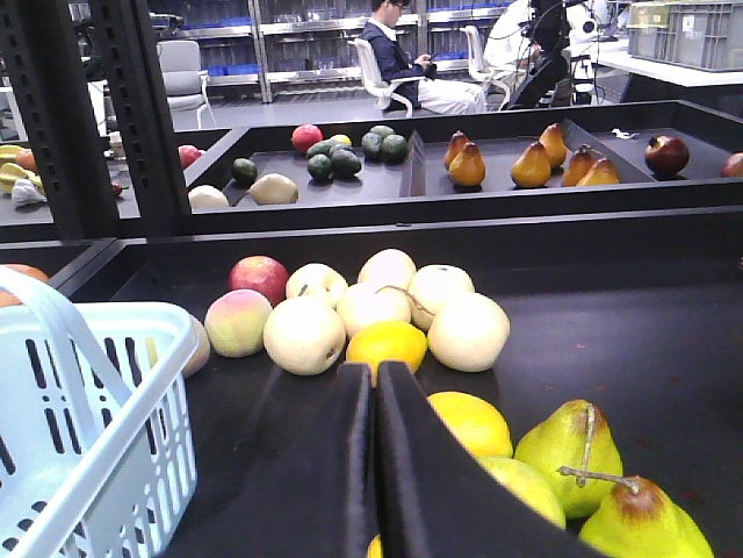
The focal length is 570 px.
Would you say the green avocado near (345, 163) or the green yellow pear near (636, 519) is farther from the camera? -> The green avocado is the farther one.
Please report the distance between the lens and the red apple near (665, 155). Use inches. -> Its depth is about 43.6 inches.
